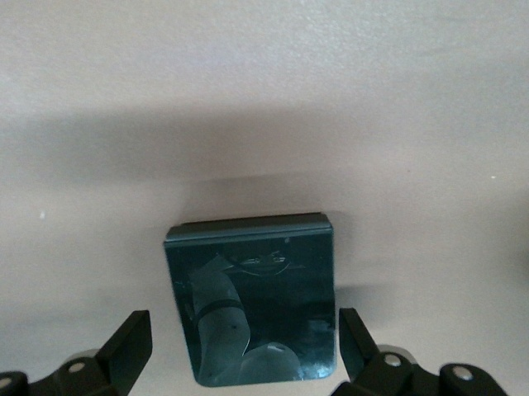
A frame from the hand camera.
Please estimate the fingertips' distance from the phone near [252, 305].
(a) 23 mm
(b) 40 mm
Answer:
(a) 23 mm
